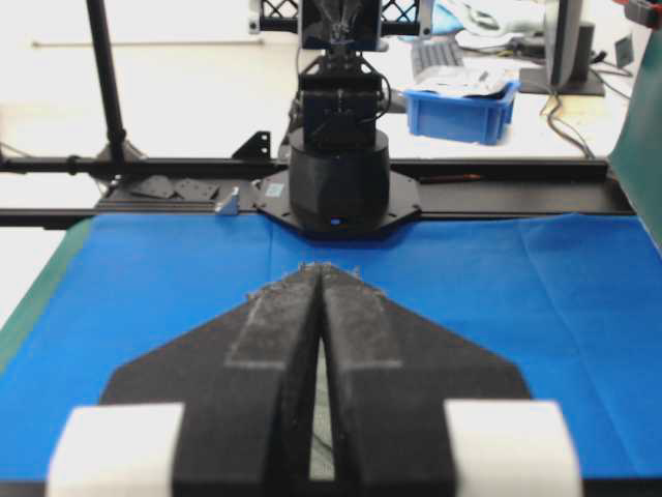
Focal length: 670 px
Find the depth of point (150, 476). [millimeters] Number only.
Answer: 77
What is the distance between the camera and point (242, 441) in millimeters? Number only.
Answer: 78
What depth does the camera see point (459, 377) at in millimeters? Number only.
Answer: 86
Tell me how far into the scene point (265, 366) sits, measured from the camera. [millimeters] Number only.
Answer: 91
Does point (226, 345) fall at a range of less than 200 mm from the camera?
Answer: Yes
